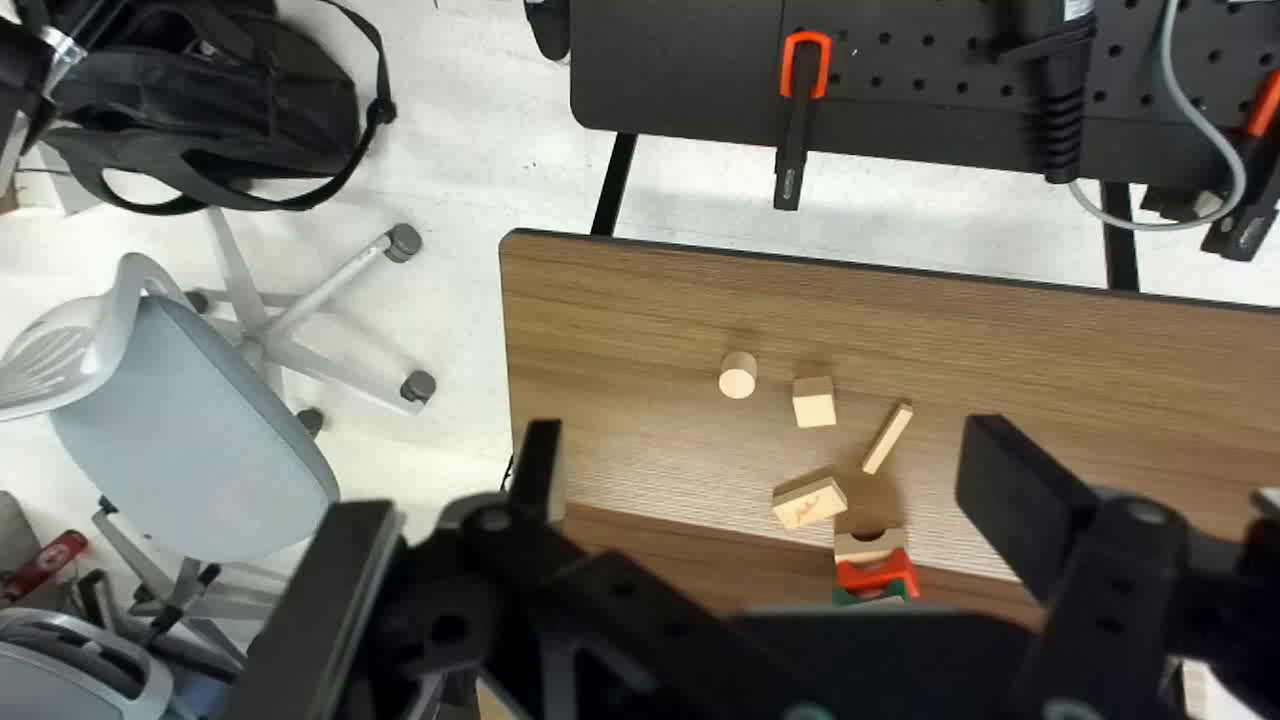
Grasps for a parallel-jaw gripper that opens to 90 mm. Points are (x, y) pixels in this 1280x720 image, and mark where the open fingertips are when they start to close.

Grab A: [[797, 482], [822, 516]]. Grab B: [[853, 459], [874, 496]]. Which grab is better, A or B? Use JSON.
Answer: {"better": "A", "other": "misses"}

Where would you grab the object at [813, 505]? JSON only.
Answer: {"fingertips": [[797, 478], [824, 520]]}

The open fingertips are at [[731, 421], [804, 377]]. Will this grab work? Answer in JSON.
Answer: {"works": false, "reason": "misses"}

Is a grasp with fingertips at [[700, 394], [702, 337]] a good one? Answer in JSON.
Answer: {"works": false, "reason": "misses"}

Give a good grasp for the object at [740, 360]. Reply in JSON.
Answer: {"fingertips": [[711, 363], [768, 375]]}

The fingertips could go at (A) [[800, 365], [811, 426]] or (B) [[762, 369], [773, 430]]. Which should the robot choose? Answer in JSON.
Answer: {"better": "A", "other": "misses"}

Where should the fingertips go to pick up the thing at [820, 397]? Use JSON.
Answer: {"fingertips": [[781, 399], [846, 391]]}

